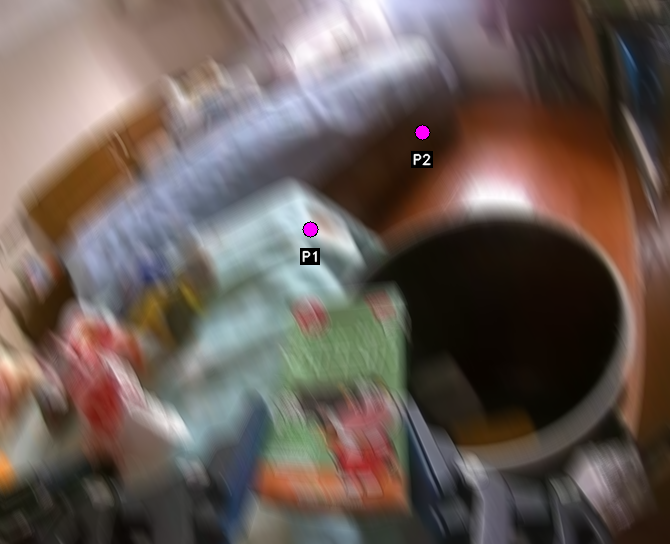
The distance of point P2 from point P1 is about 48 inches.
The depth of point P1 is 13 inches.
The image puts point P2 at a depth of 53 inches.
